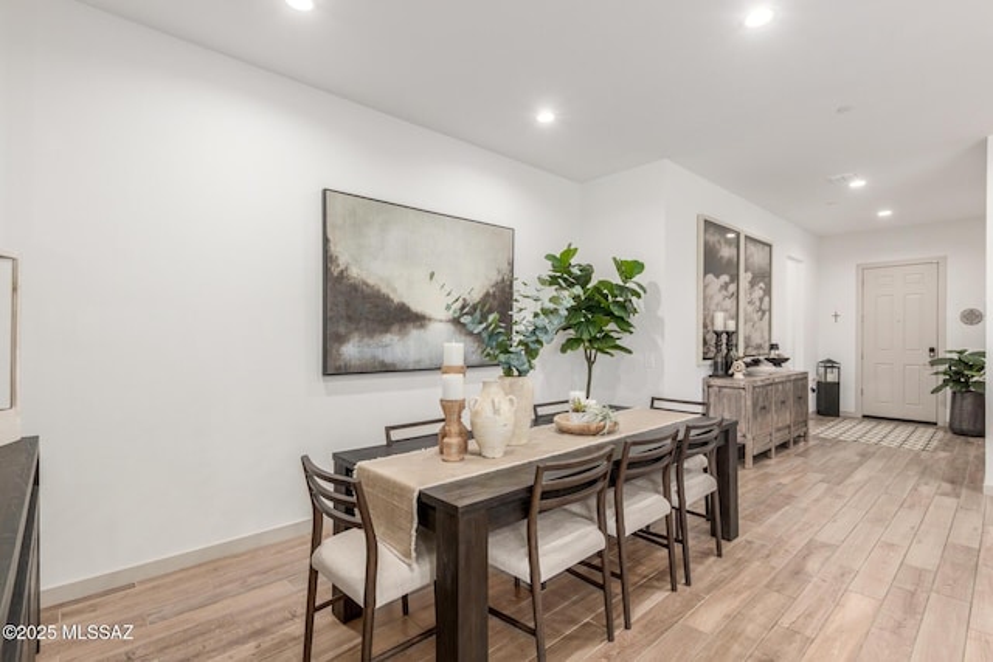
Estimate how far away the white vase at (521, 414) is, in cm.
247.9
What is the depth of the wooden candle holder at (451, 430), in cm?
217.2
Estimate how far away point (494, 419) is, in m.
2.21
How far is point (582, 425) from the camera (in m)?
2.73
